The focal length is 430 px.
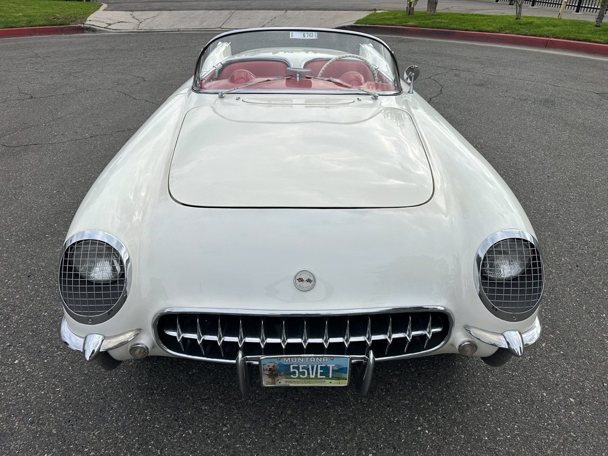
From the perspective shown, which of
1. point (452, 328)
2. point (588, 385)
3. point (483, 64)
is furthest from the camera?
point (483, 64)

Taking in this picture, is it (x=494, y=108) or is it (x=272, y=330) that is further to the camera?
(x=494, y=108)

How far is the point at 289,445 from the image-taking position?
1.68 m

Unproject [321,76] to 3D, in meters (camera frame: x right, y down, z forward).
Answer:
(0.12, -1.01, 2.83)

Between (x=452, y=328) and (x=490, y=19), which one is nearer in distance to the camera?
(x=452, y=328)

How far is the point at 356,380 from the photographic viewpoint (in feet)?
5.30

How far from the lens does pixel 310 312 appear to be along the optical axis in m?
1.48

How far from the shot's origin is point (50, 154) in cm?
416

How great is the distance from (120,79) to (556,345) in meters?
6.69

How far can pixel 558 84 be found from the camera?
6.27m

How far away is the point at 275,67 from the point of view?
2904 millimetres

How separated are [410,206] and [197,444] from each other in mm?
1258

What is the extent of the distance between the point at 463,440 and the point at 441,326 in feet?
1.64

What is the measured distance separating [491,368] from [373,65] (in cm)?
206

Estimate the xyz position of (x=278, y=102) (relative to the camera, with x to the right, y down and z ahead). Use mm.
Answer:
(-150, -743, 2514)

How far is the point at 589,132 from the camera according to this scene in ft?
15.2

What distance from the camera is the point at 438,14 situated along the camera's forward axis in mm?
12305

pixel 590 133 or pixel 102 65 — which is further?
pixel 102 65

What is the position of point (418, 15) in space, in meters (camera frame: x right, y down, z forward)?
(3.21, -5.96, 11.92)

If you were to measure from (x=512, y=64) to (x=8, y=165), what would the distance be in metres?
7.62

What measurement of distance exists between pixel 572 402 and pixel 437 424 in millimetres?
610

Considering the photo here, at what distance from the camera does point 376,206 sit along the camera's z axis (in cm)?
167

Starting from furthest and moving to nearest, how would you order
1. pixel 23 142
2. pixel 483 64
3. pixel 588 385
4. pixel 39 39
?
1. pixel 39 39
2. pixel 483 64
3. pixel 23 142
4. pixel 588 385
